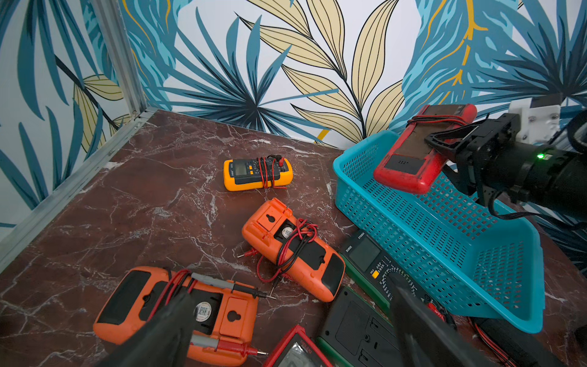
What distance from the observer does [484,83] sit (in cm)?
52.1

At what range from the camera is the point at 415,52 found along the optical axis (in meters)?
0.480

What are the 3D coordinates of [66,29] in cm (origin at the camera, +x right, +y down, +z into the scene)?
(-40.8, -25.7, 36.9)

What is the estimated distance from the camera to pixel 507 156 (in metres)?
0.236

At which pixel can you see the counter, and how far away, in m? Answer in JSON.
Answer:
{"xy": [158, 206], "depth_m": 0.370}

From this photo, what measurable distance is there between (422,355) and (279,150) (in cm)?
50.0

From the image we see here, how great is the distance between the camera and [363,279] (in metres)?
0.342

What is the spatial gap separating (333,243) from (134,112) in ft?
1.991

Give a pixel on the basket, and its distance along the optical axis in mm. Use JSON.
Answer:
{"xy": [413, 241], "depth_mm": 333}

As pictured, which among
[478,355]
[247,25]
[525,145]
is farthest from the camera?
[247,25]

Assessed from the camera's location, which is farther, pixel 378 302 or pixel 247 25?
pixel 247 25

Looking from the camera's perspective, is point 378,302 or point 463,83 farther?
point 463,83

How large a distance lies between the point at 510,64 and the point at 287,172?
592mm

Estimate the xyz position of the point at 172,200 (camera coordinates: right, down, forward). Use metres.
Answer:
(-0.224, 0.032, 0.384)

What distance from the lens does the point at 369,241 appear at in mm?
389

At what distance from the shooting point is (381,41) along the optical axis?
0.467 meters

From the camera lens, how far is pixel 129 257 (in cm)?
30.7

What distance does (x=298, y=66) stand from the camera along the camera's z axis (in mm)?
503

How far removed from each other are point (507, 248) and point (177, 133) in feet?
2.465
